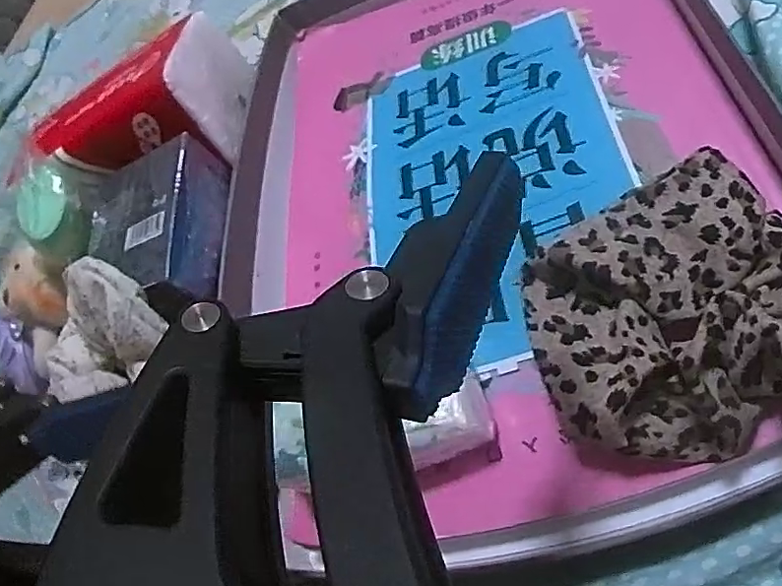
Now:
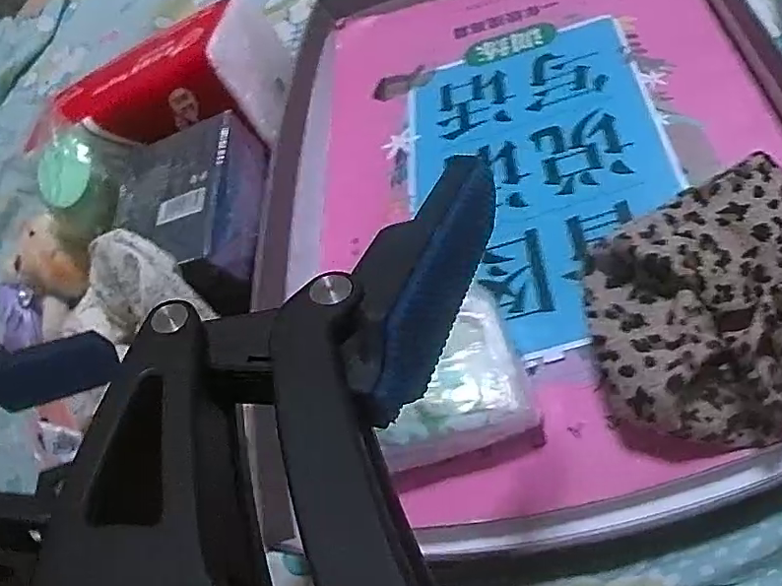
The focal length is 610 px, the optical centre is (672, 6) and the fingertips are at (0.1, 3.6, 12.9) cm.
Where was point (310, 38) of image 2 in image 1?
[271, 53]
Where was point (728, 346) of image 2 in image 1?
[674, 357]
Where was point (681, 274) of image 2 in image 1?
[621, 282]
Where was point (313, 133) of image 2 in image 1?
[276, 148]
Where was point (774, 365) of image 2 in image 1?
[723, 378]
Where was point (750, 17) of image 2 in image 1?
[703, 3]
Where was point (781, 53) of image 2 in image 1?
[734, 39]
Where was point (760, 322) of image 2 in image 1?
[704, 333]
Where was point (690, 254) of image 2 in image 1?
[632, 261]
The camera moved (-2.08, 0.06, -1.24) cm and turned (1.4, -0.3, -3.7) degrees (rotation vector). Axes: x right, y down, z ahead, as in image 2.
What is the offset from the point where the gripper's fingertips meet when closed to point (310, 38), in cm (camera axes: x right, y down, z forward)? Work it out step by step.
In image 1: (271, 53)
Lens distortion: too large to triangulate
Depth ≈ 29.9 cm
Right of the camera ≈ -20.3 cm
Down from the camera ≈ 1.8 cm
From the fingertips = (right, down, depth) − fingertips = (-20.3, 1.8, 29.9) − (0.1, 3.6, 12.9) = (-20.4, -1.8, 17.0) cm
Between the fingers? no
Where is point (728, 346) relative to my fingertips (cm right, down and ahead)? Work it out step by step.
In image 1: (674, 357)
Lens distortion: too large to triangulate
Depth ≈ 15.2 cm
Right of the camera ≈ 1.6 cm
Down from the camera ≈ 9.6 cm
From the fingertips = (right, down, depth) − fingertips = (1.6, 9.6, 15.2) − (0.1, 3.6, 12.9) = (1.5, 6.0, 2.3) cm
Between the fingers? no
